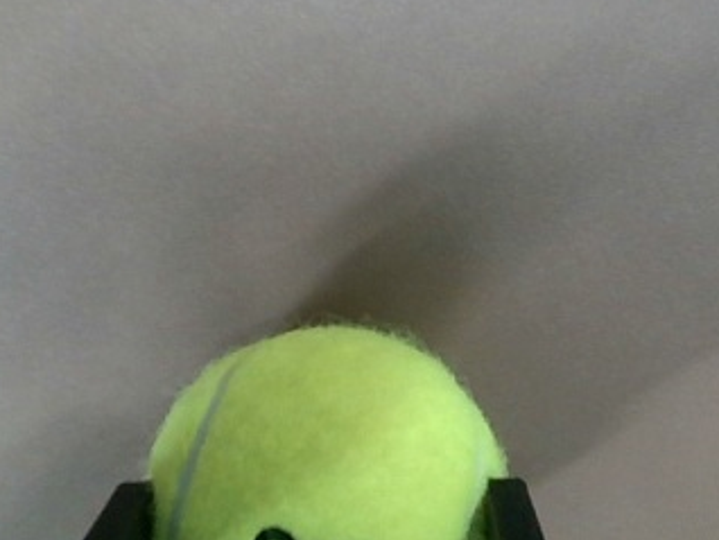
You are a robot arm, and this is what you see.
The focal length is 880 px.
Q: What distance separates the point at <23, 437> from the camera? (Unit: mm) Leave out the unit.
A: 202
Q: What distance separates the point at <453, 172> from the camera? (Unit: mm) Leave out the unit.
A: 182
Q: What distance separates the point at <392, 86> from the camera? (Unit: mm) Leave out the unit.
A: 177
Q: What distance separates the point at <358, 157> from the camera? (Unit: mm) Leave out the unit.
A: 181
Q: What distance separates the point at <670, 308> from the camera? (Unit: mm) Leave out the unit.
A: 192
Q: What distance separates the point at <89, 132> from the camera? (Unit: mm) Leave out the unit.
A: 180
